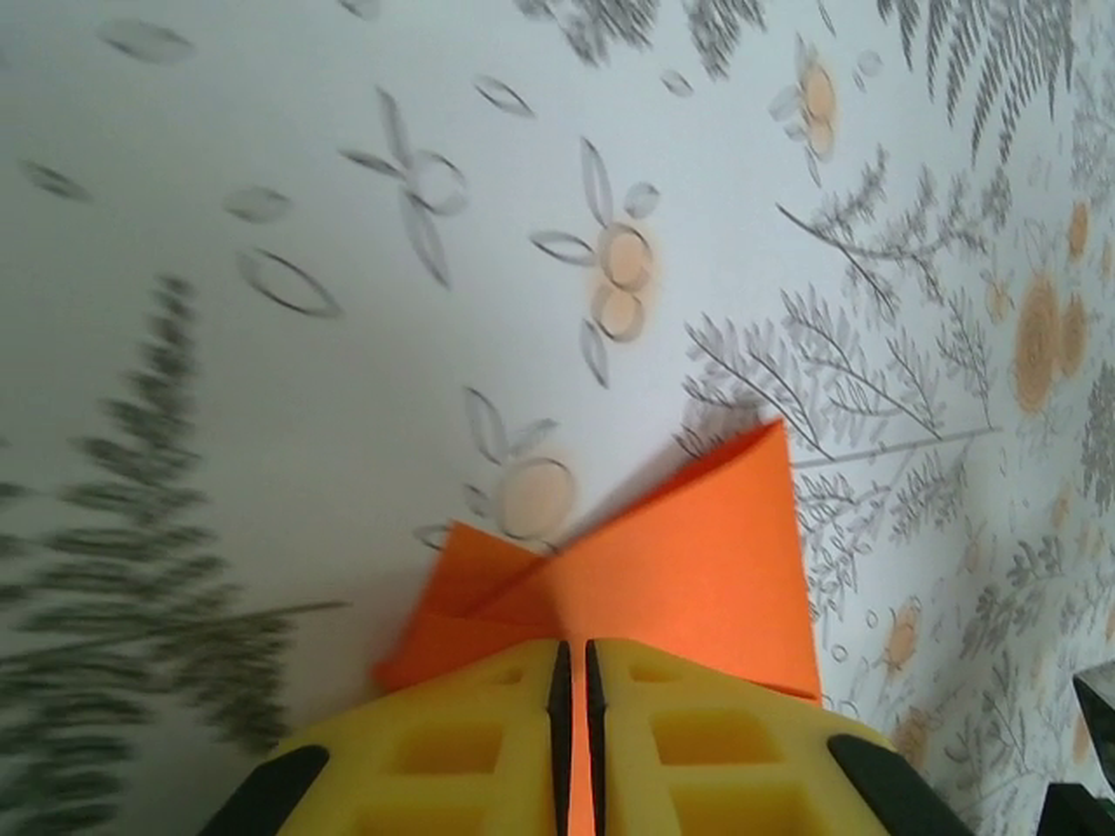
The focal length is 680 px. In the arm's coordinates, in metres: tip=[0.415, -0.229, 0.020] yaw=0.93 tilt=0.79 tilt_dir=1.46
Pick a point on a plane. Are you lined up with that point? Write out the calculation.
Plane: pixel (697, 558)
Spot straight below the gripper: (554, 656)
Offset right in the image ~ 0.028 m
Offset up in the image ~ 0.010 m
Image right, in the arm's axes = (cos(yaw), sin(yaw)) = (cos(0.93), sin(0.93)) = (0.598, 0.802)
Image up, in the arm's axes = (-sin(yaw), cos(yaw)) = (-0.802, 0.598)
Move = offset right * image right + offset up * image up = 0.028 * (0.598, 0.802) + 0.010 * (-0.802, 0.598) = (0.009, 0.028) m
Goal = tip + move = (0.415, -0.229) + (0.009, 0.028) = (0.424, -0.201) m
Length of the move = sqrt(0.009**2 + 0.028**2) = 0.029 m
Lined up (within 0.02 m)? 0.029 >= 0.02, so no
